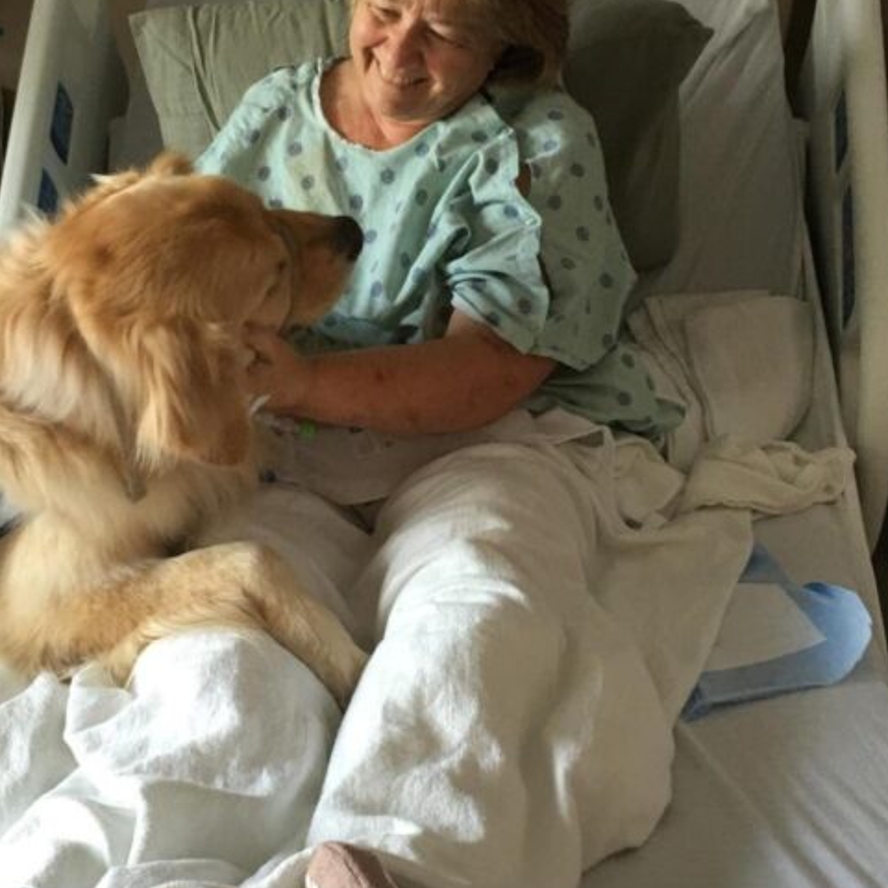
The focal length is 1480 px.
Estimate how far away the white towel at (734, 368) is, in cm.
199.1
